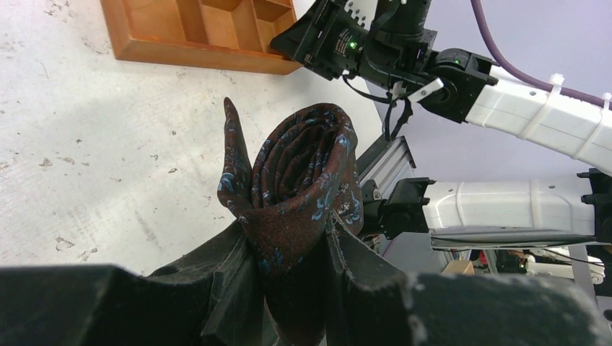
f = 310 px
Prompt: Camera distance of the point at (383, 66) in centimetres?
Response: 36.8

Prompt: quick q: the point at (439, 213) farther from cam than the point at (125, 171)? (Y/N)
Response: Y

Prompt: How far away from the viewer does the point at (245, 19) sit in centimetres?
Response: 44.3

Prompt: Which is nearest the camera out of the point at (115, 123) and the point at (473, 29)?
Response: point at (115, 123)

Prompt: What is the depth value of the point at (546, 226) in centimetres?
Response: 38.8

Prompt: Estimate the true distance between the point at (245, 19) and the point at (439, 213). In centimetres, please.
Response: 39.8

